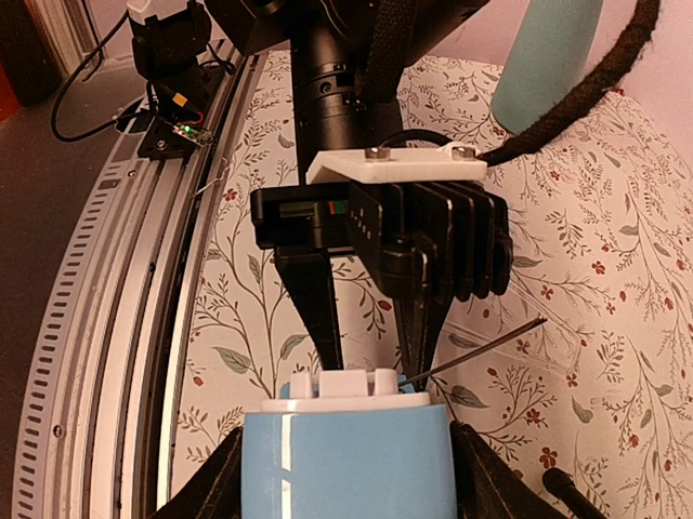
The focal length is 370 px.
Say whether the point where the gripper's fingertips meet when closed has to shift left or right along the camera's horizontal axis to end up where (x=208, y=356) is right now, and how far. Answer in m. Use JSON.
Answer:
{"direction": "left", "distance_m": 0.108}

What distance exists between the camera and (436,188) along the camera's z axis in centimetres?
8.0

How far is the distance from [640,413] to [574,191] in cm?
25.5

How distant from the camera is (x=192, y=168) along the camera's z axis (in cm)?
36.6

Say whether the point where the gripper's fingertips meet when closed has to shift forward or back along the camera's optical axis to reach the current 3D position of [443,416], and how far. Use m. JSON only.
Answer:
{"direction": "back", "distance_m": 0.032}

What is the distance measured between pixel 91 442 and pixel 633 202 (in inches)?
24.66

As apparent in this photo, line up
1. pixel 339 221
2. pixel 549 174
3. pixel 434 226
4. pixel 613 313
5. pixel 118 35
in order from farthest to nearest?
pixel 118 35 > pixel 549 174 > pixel 613 313 > pixel 339 221 > pixel 434 226

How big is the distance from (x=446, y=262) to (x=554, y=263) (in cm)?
30.1

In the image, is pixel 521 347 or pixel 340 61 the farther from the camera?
pixel 521 347

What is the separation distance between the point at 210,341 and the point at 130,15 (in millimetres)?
326

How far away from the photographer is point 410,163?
87mm

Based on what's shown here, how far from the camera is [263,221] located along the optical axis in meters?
0.146

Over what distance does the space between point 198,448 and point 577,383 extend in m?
0.300

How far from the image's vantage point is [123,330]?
26.6cm

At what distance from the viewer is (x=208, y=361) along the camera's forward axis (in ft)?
0.849

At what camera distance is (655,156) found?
438mm

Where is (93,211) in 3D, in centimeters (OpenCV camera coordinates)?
(-27.5, -5.0, 33.2)

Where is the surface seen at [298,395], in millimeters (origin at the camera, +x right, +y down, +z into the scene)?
(-9, 26, 65)

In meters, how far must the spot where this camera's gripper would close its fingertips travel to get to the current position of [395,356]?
0.179

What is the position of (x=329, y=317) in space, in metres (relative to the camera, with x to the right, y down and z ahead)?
(-0.008, 0.025, 0.153)

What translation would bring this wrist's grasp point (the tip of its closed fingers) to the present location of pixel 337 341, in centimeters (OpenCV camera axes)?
(-0.6, -1.6, 6.4)

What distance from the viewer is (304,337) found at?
273 millimetres

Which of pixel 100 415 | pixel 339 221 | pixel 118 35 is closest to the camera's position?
pixel 339 221

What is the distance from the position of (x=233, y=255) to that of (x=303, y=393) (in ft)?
0.862

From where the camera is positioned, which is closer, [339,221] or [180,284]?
[339,221]

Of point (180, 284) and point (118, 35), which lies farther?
point (118, 35)

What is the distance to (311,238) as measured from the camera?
148 mm
